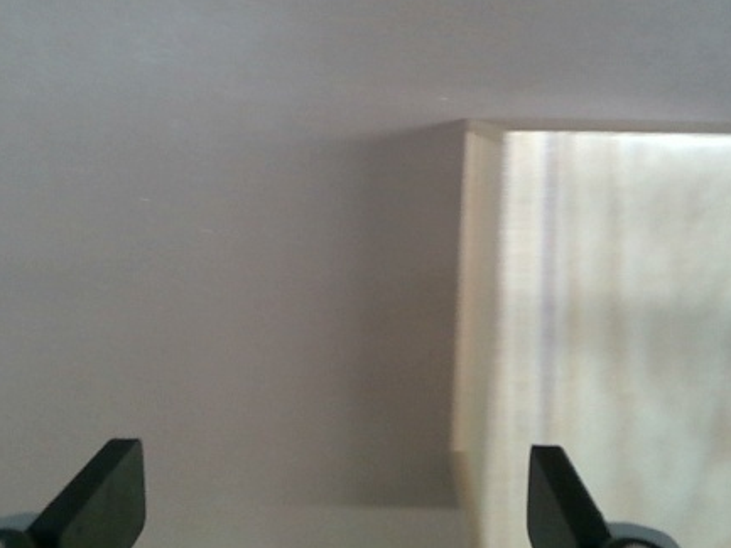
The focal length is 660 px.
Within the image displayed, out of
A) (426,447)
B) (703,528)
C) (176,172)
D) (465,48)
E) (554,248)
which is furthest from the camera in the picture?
(426,447)

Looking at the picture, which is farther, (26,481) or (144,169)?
(26,481)

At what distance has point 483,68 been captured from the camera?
23.38 inches

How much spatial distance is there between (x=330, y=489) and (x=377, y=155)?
0.358 m

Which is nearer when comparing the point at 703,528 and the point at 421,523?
the point at 703,528

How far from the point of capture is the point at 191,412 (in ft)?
2.277

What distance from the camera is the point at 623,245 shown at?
0.415 m

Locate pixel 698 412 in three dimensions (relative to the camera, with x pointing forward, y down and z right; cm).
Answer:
(44.6, 9.4, 22.7)

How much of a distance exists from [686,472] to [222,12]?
21.13 inches

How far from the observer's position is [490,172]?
479 millimetres

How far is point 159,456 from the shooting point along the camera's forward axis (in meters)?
0.709

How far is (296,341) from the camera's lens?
2.198 feet

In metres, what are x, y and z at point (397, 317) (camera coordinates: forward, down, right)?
(0.659, 0.043, 0.032)

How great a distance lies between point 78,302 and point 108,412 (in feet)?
0.399

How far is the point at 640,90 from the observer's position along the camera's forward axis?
0.594 m

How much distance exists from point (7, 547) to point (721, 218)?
1.387ft

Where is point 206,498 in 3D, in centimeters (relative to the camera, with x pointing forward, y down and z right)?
(72.0, 24.0, -17.0)

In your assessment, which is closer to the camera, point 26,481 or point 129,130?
point 129,130

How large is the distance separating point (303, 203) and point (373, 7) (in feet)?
0.636

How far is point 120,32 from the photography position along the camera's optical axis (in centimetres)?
59.7

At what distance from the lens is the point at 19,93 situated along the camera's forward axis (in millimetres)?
615

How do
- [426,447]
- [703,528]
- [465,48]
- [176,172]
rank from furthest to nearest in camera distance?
[426,447], [176,172], [465,48], [703,528]

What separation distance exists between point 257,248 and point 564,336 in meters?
0.327
